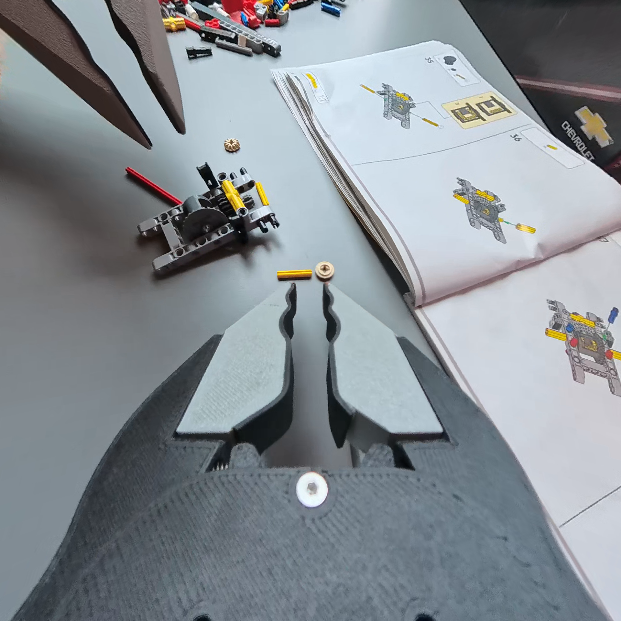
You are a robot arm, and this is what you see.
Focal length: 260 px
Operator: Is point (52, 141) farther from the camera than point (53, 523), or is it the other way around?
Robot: point (52, 141)
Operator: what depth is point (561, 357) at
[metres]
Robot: approx. 0.161 m
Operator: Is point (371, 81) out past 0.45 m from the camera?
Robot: no
